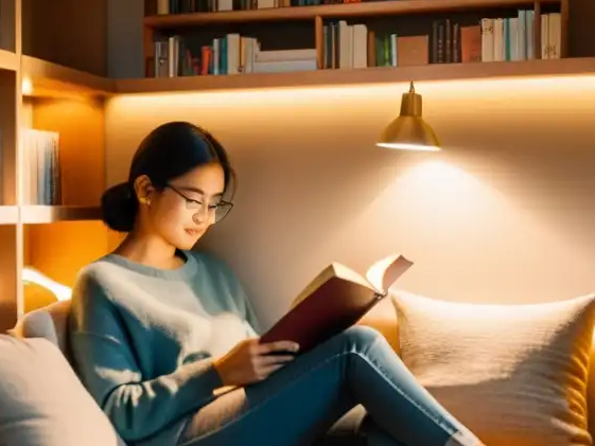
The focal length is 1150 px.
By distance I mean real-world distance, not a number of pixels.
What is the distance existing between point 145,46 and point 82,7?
1.21ft

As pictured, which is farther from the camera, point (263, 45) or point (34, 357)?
point (263, 45)

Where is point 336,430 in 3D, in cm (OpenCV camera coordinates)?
(11, 60, 333)

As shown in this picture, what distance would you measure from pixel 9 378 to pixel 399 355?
128 cm

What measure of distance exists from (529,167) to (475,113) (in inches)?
10.0

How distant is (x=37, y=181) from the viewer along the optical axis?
12.7 ft

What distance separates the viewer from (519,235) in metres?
3.82

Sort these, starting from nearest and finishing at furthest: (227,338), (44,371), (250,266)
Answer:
(44,371), (227,338), (250,266)

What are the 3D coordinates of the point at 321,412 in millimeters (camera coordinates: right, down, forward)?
(64, 497, 3031)

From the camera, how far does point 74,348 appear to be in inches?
126

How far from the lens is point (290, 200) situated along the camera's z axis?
4070mm

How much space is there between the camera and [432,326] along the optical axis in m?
3.41

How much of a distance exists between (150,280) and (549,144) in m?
1.38

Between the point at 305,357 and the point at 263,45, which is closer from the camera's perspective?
the point at 305,357

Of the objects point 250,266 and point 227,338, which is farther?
point 250,266

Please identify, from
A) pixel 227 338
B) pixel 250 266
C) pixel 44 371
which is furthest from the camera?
pixel 250 266

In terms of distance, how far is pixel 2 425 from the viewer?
2735 mm

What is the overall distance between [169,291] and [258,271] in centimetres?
70

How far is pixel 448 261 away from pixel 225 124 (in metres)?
0.94

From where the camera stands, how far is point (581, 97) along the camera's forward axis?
3749 mm

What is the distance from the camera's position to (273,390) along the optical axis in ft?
9.85

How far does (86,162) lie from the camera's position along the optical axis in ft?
14.0

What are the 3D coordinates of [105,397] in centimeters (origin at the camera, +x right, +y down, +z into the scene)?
(-51, 47, 308)
